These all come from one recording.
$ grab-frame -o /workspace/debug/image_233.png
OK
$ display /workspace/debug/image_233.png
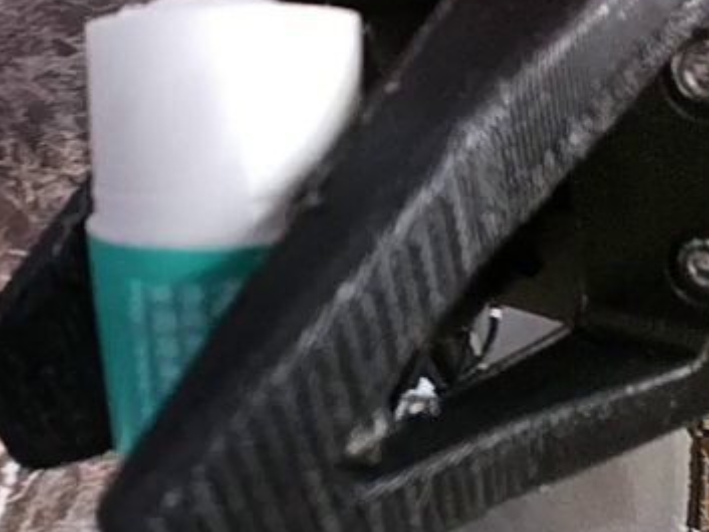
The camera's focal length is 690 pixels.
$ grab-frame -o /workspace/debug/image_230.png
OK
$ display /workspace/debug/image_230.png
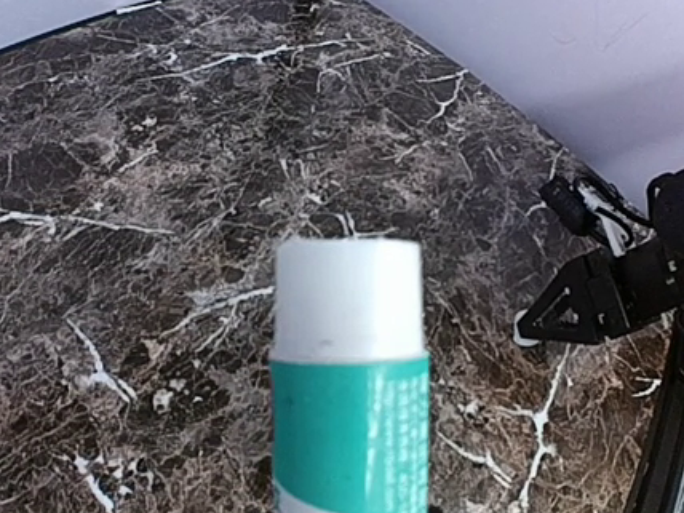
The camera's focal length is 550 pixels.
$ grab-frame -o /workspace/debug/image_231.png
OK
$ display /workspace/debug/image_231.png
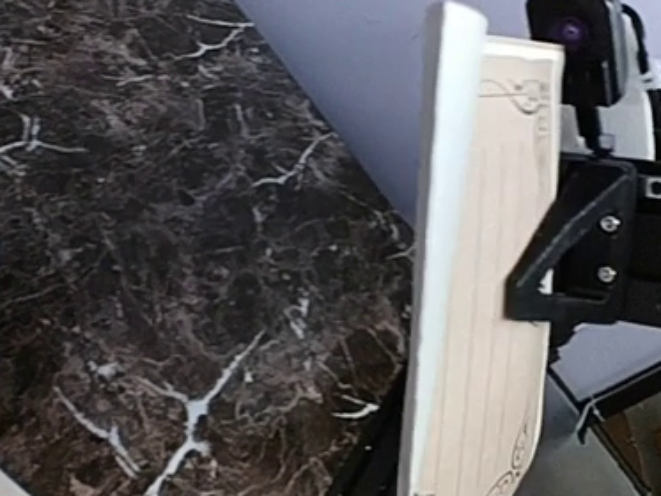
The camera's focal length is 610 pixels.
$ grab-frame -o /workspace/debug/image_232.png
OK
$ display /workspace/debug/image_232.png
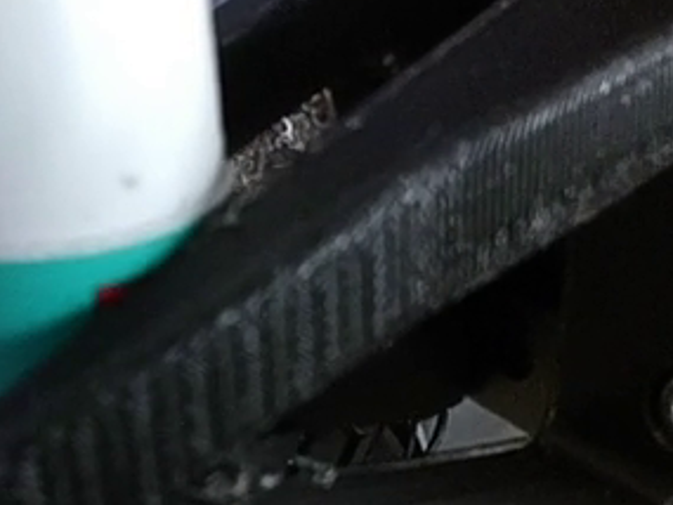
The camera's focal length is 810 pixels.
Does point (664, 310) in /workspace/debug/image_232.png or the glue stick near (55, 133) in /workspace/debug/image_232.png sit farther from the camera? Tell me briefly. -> Farther: point (664, 310) in /workspace/debug/image_232.png
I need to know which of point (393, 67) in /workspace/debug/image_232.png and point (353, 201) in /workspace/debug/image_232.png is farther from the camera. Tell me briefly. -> The more distant is point (393, 67) in /workspace/debug/image_232.png.
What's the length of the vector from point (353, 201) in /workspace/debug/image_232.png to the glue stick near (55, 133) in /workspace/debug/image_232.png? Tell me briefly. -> Looks like 1.8 centimeters.
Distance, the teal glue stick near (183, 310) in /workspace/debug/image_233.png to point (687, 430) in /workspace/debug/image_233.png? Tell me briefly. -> My estimate is 93.2 centimeters.
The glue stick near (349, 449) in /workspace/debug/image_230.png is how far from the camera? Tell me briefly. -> That's 7.1 centimeters.
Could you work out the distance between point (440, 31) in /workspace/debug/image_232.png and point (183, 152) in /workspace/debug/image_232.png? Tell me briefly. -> Roughly 6.3 centimeters.
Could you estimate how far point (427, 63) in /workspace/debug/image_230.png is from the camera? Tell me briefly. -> Close to 70.3 centimeters.
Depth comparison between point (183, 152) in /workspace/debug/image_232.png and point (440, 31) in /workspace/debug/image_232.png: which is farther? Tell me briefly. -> Point (440, 31) in /workspace/debug/image_232.png is more distant.
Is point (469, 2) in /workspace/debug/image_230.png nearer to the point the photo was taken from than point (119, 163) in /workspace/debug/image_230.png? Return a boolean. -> False
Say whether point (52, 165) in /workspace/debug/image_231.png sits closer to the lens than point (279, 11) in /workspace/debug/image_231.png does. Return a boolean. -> True
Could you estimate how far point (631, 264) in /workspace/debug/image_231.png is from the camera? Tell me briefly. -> That's 21.8 centimeters.
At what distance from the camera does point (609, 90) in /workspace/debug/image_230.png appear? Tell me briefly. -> Roughly 69.0 centimeters.
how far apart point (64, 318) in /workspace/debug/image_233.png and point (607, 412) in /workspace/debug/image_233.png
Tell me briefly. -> Around 5.2 centimeters, point to point.
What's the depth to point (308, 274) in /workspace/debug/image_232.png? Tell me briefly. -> Around 4.5 centimeters.
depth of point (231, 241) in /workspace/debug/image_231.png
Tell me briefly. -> Depth: 50.3 centimeters.
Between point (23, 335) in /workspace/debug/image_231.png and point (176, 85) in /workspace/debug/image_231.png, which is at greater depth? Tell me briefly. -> Point (176, 85) in /workspace/debug/image_231.png.
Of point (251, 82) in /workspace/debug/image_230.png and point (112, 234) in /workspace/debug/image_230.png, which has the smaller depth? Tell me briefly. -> Point (112, 234) in /workspace/debug/image_230.png, by the look of it.
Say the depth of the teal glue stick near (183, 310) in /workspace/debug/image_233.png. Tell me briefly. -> The depth is 4.8 centimeters.
